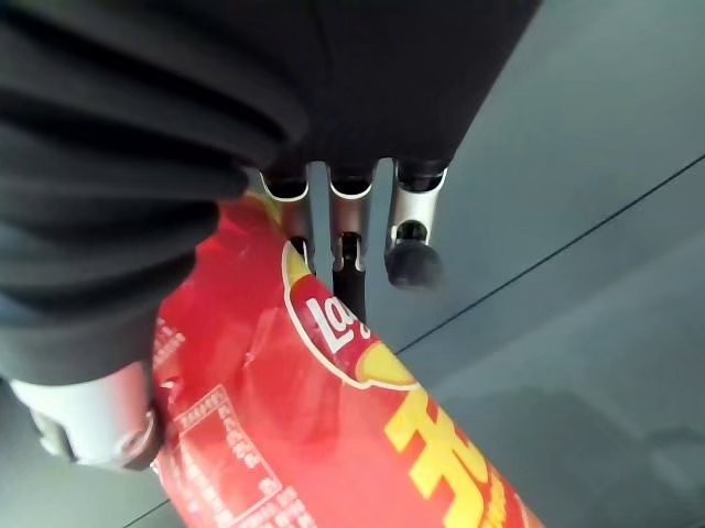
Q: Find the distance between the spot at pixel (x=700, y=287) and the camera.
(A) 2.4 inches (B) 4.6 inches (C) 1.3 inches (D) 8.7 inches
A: (D)
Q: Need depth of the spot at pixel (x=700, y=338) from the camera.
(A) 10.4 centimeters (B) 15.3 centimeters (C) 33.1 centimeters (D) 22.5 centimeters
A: (D)
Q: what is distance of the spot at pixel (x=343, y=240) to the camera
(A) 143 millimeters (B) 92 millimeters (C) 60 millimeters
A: (A)
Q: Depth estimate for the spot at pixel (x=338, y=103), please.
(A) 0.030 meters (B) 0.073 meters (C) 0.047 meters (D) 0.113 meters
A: (B)
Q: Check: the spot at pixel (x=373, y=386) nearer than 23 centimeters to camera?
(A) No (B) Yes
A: (B)
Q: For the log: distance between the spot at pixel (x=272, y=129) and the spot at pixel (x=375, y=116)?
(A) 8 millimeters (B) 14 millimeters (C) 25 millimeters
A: (C)
